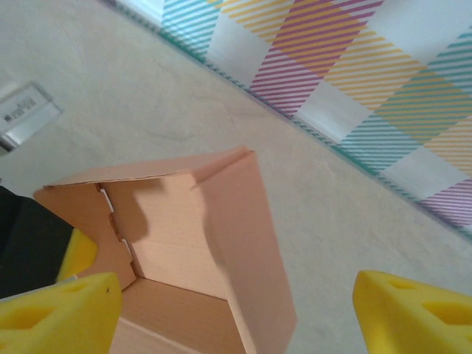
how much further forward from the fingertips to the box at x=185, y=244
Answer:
3.4 in.
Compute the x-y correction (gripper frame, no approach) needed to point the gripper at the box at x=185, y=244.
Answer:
1.3 in to the left, then 2.1 in down.
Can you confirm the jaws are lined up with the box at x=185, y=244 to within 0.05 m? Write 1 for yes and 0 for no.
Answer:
0
